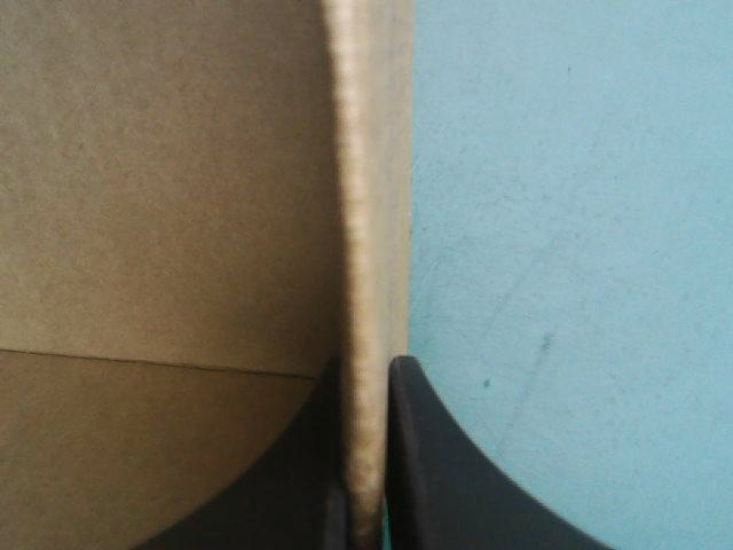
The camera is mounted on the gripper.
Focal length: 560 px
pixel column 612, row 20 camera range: 30.8 centimetres
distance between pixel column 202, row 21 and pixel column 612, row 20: 24.1 centimetres
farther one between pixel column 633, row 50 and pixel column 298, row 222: pixel column 633, row 50
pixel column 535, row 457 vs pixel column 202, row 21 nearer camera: pixel column 202, row 21
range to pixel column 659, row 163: 30.8 centimetres
